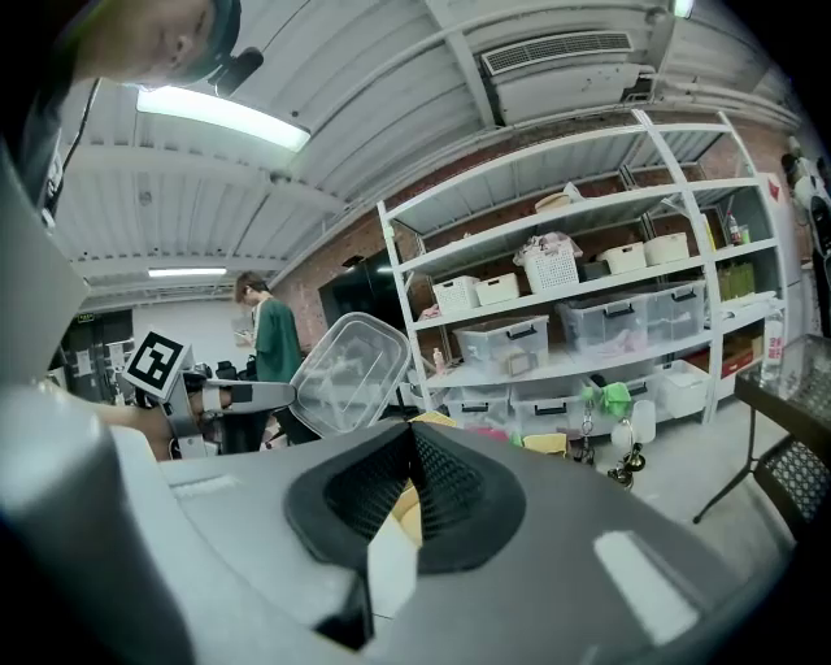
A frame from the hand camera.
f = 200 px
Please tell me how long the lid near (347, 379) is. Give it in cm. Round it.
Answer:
approx. 18 centimetres
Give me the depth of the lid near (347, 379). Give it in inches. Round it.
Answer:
approx. 10 inches
